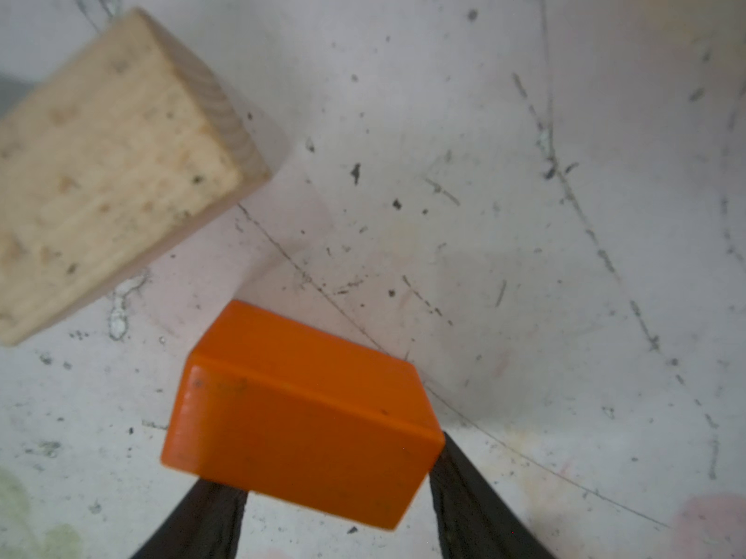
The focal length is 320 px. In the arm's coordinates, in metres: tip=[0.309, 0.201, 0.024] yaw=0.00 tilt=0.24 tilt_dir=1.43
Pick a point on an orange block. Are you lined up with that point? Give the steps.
Orange block: pixel (304, 411)
Spot straight below the gripper: (337, 454)
Gap right in the image: about -0.008 m
Gap up in the image: about 0.028 m
Image right, in the arm's axes = (cos(yaw), sin(yaw)) = (cos(0.00), sin(0.00)) = (1.000, 0.000)
Image up, in the arm's axes = (-sin(yaw), cos(yaw)) = (0.000, 1.000)
Move = gap right * image right + gap up * image up = -0.008 * (1.000, 0.000) + 0.028 * (0.000, 1.000) = (-0.008, 0.028) m
Target = tip + move = (0.309, 0.201) + (-0.008, 0.028) = (0.301, 0.229) m
Distance to move = sqrt((-0.008)^2 + 0.028^2) = 0.029 m
Lined up (within 0.02 m)? 0.029 >= 0.02, so no
